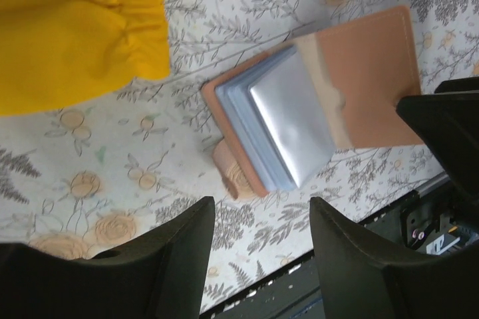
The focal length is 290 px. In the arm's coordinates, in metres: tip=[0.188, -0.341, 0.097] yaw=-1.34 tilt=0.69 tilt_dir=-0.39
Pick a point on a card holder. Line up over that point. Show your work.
Card holder: pixel (358, 58)
Spot straight below the gripper: (217, 155)
Gap right in the picture ≈ 0.091 m
Gap up in the picture ≈ 0.071 m
Picture right, in the arm's axes = (cos(yaw), sin(yaw)) = (cos(-1.34), sin(-1.34)) = (0.229, -0.973)
Picture up, in the arm's axes = (-sin(yaw), cos(yaw)) = (0.973, 0.229)
Move = gap right × picture right + gap up × picture up = 0.091 × (0.229, -0.973) + 0.071 × (0.973, 0.229) = (0.090, -0.072) m
Target = tip + move = (0.188, -0.341) + (0.090, -0.072) = (0.278, -0.413) m
Length of the move = √(0.090² + (-0.072)²) = 0.115 m
Lined up before moving (within 0.02 m)? 0.115 ≥ 0.02, so no
